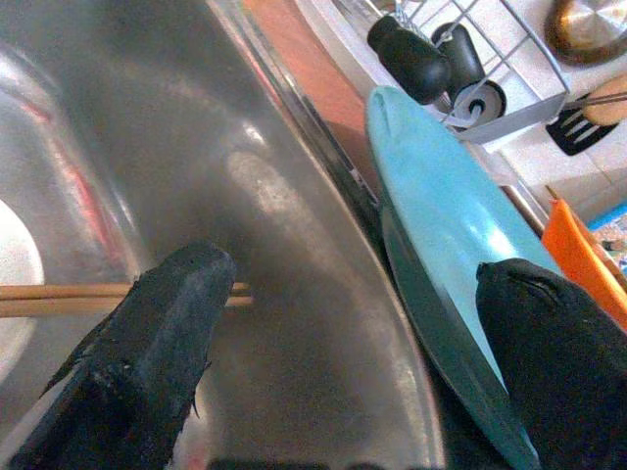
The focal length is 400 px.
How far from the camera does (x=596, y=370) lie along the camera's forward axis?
6.3 centimetres

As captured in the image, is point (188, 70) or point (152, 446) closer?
point (152, 446)

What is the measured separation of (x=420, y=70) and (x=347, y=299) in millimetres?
244

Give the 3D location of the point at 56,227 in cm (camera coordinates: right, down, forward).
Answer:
(-16.1, -0.5, 24.5)

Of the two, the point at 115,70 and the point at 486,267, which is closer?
the point at 486,267

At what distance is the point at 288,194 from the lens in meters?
0.18

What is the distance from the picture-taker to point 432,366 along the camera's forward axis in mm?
127

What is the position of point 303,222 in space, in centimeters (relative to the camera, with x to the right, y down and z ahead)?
(-0.6, -0.6, 17.2)

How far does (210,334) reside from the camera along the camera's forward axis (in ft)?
0.28

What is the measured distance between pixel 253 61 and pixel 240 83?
0.01m

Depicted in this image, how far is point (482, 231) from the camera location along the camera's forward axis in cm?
24.2

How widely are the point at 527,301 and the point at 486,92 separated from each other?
0.44 m

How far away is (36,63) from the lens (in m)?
0.25

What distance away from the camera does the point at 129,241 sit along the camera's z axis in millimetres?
256

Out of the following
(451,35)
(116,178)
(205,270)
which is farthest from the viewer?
(451,35)

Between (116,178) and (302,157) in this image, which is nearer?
(302,157)

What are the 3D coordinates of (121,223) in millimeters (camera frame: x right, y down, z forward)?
(-128, -8, 260)

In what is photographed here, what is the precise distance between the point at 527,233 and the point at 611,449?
22.5 cm

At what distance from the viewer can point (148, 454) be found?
0.205 ft

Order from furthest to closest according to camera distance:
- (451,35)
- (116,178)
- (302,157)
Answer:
(451,35) → (116,178) → (302,157)

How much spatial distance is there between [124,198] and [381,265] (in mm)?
193

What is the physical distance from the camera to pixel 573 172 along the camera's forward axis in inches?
26.53

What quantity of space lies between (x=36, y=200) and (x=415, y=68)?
29.1 centimetres
